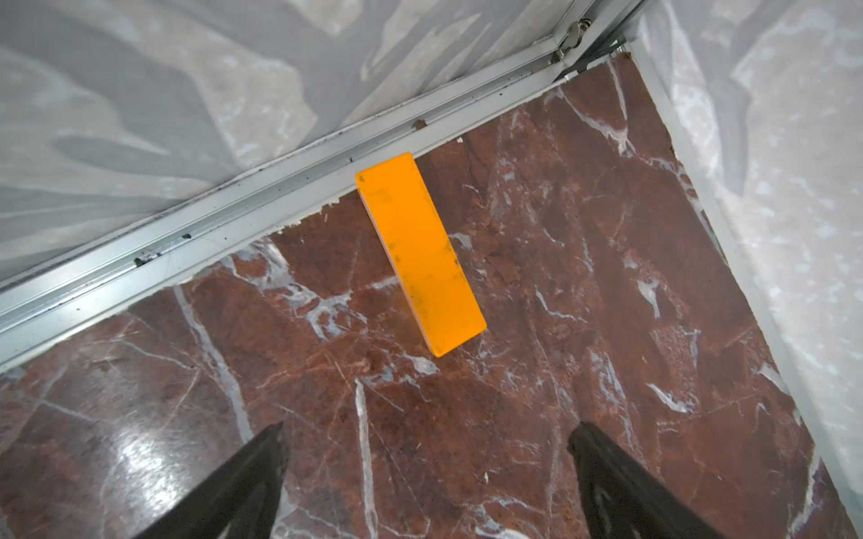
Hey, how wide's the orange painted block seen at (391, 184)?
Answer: Around 2.9 cm, I'd say.
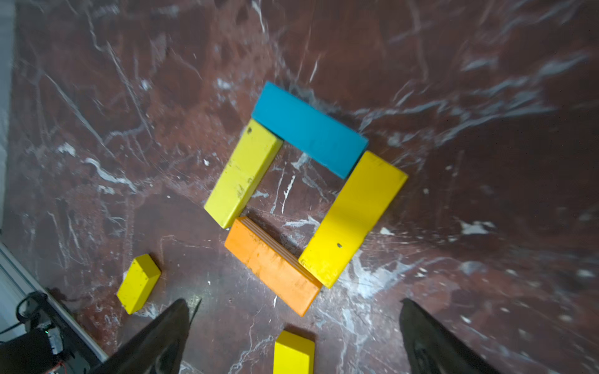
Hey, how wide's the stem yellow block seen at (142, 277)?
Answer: Around 3.3 cm, I'd say.
